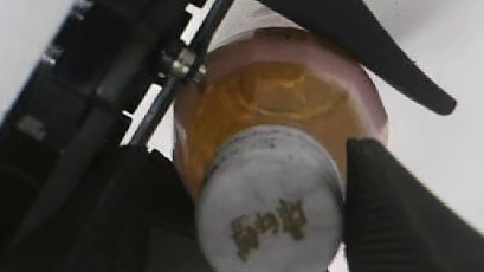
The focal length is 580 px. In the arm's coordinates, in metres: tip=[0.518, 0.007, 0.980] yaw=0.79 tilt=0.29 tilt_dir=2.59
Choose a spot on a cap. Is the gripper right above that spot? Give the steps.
Cap: at (268, 211)
Where the gripper would land: (248, 186)
Error right in the picture ~ 0.004 m
Error up in the picture ~ 0.000 m
Picture right, in the arm's axes = (cos(yaw), sin(yaw)) = (cos(0.79), sin(0.79)) = (0.704, 0.710)
Picture up, in the arm's axes = (-sin(yaw), cos(yaw)) = (-0.710, 0.704)
Move = error right * picture right + error up * picture up = 0.004 * (0.704, 0.710) + 0.000 * (-0.710, 0.704) = (0.003, 0.003) m
Target = tip + move = (0.518, 0.007) + (0.003, 0.003) = (0.521, 0.010) m
Distance to move = sqrt(0.003**2 + 0.003**2) = 0.004 m
Lined up (within 0.02 m)? 0.004 < 0.02, so yes
